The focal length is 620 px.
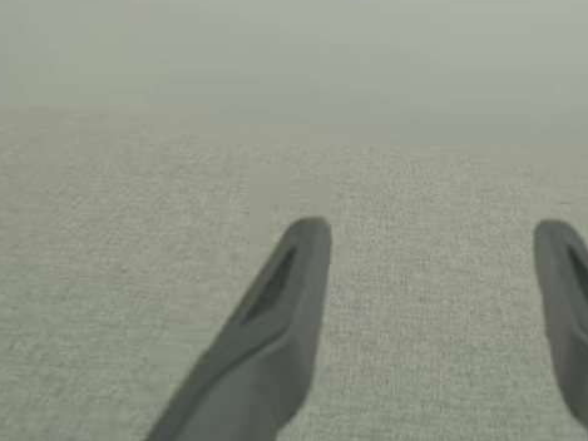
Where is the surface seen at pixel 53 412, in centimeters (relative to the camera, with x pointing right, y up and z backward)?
(-8.0, -6.6, -23.8)

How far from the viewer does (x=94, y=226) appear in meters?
0.337

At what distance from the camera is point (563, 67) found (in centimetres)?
64.5

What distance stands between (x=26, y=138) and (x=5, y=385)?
22.8 cm

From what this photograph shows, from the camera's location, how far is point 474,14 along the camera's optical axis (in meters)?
0.640

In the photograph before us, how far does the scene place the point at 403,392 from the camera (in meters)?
0.232

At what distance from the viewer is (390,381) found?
237mm

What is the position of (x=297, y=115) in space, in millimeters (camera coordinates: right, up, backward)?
(7, 127, -756)

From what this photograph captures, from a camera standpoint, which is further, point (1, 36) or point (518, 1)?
point (1, 36)

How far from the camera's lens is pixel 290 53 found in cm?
71.8

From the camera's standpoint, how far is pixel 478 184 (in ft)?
1.228

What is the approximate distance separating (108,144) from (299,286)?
35.1 cm

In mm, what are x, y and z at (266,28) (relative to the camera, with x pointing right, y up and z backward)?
(-29, 217, -708)

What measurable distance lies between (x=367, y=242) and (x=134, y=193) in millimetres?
134

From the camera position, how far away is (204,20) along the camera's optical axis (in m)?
0.721

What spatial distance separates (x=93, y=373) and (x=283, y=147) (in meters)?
0.214

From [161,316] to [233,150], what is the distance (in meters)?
0.167

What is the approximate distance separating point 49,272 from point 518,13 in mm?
536

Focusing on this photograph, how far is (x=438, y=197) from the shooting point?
35.7 cm
